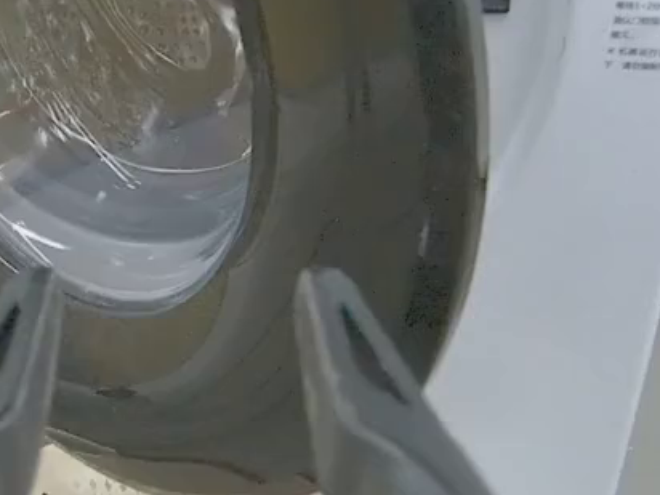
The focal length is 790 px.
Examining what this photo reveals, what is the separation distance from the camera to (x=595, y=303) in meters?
0.446

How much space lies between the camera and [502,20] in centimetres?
39.8

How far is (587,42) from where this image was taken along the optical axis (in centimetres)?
37.6

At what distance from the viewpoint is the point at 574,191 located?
0.416 m

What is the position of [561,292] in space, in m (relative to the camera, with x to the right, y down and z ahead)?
(0.119, 0.024, 0.447)

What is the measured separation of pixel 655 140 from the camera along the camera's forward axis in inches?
15.48

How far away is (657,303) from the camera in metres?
0.438

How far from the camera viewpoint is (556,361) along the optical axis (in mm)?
471

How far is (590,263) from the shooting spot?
0.435 m

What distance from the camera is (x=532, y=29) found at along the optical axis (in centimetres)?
39.4
